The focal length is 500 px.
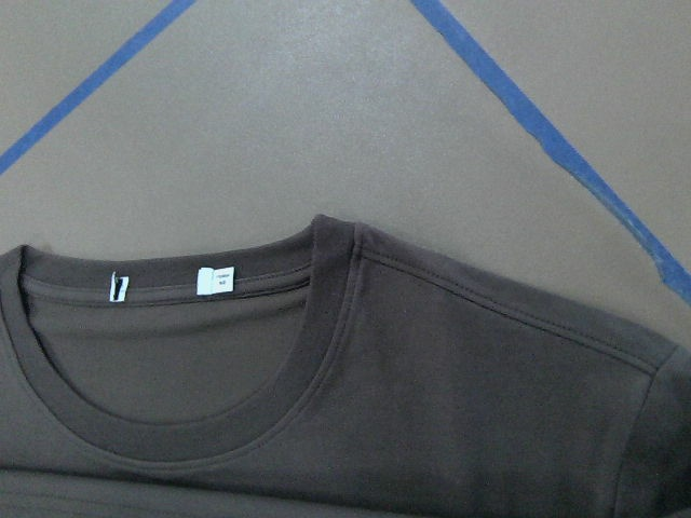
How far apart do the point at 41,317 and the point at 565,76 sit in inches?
11.36

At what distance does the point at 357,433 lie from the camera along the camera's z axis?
22.1 centimetres

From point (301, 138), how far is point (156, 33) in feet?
0.364

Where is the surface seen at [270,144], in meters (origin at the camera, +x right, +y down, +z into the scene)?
(-0.039, -0.057, 0.252)

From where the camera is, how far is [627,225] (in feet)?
0.677

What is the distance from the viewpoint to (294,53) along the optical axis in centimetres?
25.6

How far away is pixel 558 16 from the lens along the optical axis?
22.5 centimetres

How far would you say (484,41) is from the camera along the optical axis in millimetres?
232

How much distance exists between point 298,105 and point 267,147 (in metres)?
0.026

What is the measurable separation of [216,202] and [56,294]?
10.2cm

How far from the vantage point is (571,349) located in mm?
204

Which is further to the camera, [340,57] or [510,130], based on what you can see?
[340,57]

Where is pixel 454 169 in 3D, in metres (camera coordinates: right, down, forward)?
(0.049, -0.040, 0.227)

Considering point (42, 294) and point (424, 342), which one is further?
point (42, 294)

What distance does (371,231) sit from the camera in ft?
0.751

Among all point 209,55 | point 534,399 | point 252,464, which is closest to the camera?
point 534,399

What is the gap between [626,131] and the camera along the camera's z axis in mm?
212

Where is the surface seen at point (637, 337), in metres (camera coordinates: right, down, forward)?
(0.116, 0.032, 0.198)

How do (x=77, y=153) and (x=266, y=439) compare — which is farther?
(x=77, y=153)

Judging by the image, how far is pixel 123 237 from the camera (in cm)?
26.5

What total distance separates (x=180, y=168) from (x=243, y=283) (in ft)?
0.236

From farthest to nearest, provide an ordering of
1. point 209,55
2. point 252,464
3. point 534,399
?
point 209,55, point 252,464, point 534,399

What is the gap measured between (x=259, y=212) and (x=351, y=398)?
0.100 m
